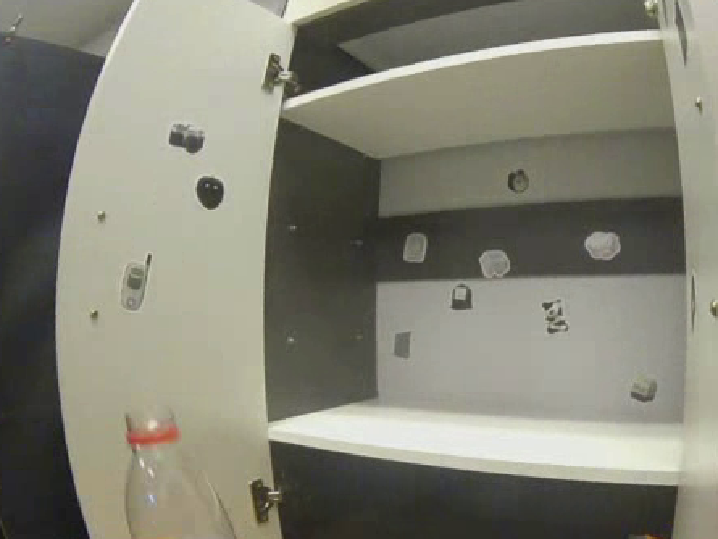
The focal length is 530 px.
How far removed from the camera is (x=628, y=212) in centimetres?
66.1

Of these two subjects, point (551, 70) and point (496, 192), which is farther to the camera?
point (496, 192)

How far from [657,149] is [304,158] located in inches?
19.74

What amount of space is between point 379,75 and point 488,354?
48.2 cm

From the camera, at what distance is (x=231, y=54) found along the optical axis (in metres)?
0.568

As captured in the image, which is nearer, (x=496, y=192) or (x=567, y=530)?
(x=567, y=530)

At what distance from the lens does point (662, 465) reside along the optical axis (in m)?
0.365

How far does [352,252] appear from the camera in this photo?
2.648ft

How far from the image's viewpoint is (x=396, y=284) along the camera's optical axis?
856 millimetres

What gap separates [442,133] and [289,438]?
0.521 metres

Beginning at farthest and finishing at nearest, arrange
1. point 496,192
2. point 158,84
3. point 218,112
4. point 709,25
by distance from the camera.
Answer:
point 496,192 > point 218,112 > point 158,84 > point 709,25

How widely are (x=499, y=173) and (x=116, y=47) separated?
0.591 metres

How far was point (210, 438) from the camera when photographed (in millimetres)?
518

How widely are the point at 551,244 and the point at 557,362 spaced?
0.200m

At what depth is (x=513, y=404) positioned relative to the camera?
72.5 centimetres

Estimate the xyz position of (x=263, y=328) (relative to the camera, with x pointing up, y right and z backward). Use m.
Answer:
(-0.078, -0.119, -0.626)

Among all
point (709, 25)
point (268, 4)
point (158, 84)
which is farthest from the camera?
point (268, 4)

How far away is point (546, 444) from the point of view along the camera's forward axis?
489 millimetres

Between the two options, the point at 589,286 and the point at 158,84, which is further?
the point at 589,286

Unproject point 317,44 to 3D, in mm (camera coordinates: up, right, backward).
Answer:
(382, -83, -712)

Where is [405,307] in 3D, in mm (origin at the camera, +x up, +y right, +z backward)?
(-70, 76, -842)

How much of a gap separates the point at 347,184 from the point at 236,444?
1.518ft

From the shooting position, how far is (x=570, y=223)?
711 mm
